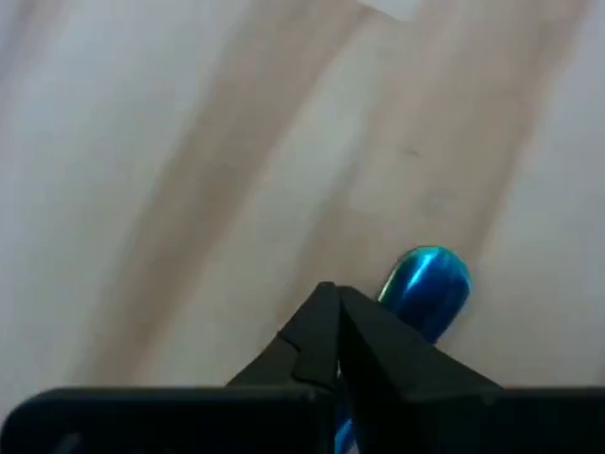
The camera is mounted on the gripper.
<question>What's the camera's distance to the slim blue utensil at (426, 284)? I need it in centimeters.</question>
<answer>10.0 cm</answer>
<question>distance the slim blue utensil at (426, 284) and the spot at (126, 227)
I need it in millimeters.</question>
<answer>78 mm</answer>
